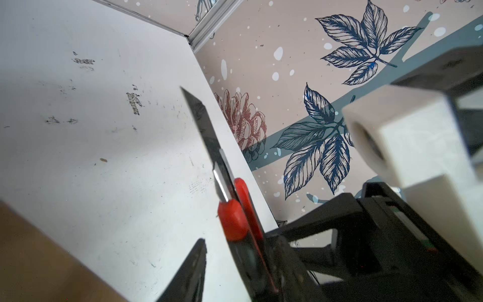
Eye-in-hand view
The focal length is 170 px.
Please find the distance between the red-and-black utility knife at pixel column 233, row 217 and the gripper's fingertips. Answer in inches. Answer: around 0.9 inches
